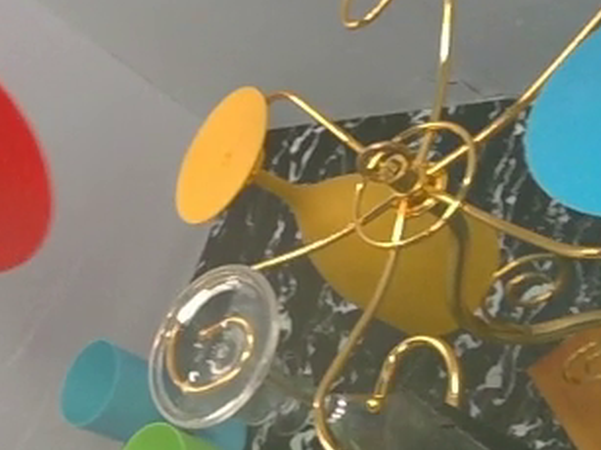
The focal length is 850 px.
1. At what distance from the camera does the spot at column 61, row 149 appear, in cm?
Roughly 94.2 cm
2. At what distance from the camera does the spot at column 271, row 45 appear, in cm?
Roughly 85.9 cm
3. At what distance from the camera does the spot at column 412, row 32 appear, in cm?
Roughly 76.4 cm
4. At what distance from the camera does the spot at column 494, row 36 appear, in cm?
Roughly 73.4 cm
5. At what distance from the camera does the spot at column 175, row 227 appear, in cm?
Roughly 105.1 cm
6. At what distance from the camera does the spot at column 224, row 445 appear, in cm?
Roughly 79.5 cm
